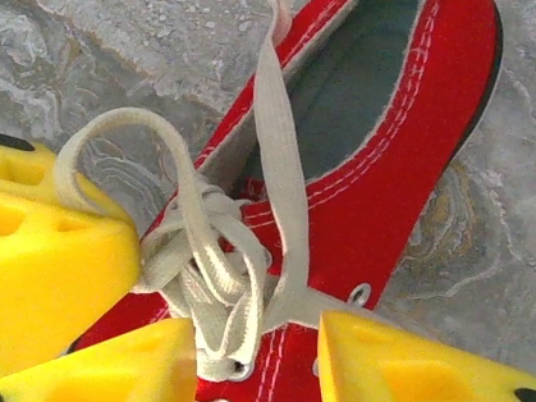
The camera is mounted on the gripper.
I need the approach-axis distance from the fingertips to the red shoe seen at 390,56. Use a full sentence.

The approach-axis offset between the TCP and the red shoe seen at 390,56 is 5.1 cm.

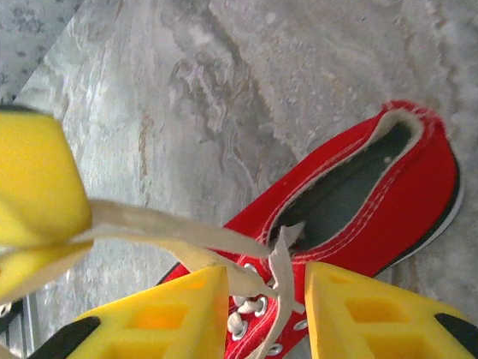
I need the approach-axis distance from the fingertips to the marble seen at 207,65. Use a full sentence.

The approach-axis offset between the TCP and the marble seen at 207,65 is 23.5 cm.

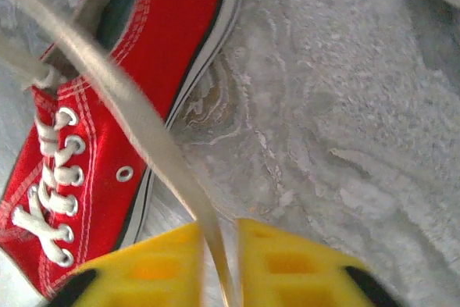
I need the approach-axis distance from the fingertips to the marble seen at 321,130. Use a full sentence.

The approach-axis offset between the TCP and the marble seen at 321,130 is 6.4 cm.

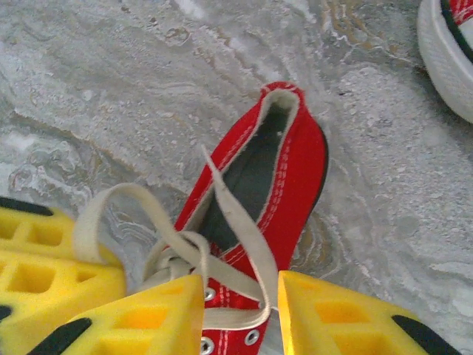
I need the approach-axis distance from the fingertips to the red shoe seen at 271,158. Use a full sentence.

The approach-axis offset between the TCP and the red shoe seen at 271,158 is 5.4 cm.

